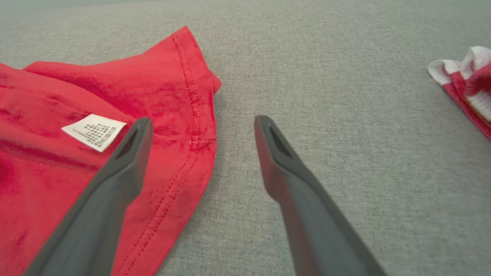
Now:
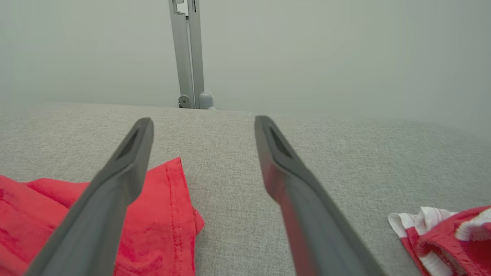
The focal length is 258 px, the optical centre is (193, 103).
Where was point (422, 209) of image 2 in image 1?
[471, 50]
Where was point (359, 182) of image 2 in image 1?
[393, 40]
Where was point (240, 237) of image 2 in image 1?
[261, 98]
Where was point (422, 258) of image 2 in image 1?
[470, 97]
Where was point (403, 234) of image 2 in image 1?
[446, 80]
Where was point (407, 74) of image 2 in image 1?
out of view
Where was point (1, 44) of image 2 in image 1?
out of view
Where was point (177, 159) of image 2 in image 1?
[185, 28]
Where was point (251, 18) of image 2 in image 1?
out of view
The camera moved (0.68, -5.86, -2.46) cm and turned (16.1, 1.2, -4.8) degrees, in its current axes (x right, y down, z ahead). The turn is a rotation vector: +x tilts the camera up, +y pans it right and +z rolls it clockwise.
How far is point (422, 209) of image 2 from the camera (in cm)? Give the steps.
Same point in image 1: (471, 50)
Lens distortion: too large to triangulate
Depth ≈ 20.2 cm
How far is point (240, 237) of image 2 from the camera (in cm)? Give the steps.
Same point in image 1: (261, 98)
Lens distortion: small
With the camera's turn undone = (261, 98) rotated by (-16.1, -1.2, 4.8) degrees = (255, 178)
Disparity in y = 178 - 237 = -59 px
Pixels from centre = 178 - 103 = 75 px
Depth = (focal length × move down - pixels from centre × move ahead) / disparity = (258 × (-5.86) - 75 × (-2.46)) / (-59) = (-1511.88 - (-184.5)) / (-59) = -1327.38 / (-59) = 22.5 cm
